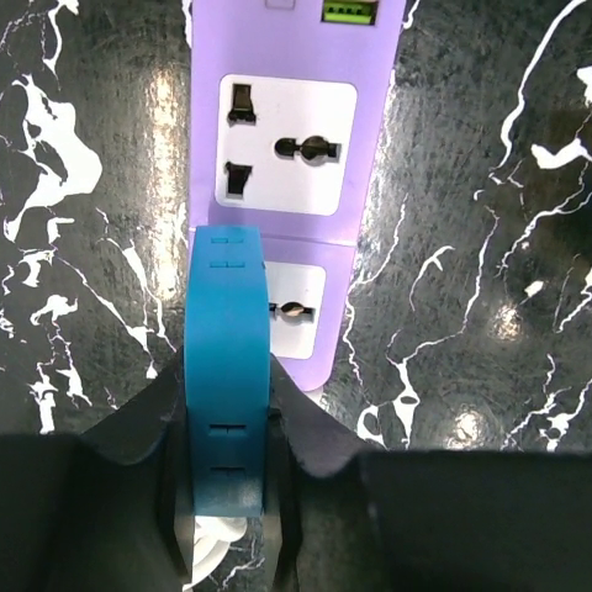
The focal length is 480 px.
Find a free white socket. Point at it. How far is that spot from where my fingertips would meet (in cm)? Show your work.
Where the fingertips would meet: at (231, 363), depth ≈ 14.9 cm
Free white socket: at (300, 110), depth ≈ 11.6 cm
Ahead = object depth - fingertip depth = 11.6 - 14.9 = -3.3 cm
Right of the fingertips ≈ 1.7 cm
Down from the fingertips ≈ -6.5 cm
Distance = √(ahead² + right² + down²) = √((-3.3)² + 1.7² + (-6.5)²) = 7.5 cm
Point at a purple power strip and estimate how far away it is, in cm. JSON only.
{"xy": [244, 37], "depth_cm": 10.9}
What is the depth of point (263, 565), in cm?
27.2
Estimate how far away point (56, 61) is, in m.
0.15
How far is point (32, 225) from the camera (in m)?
0.17
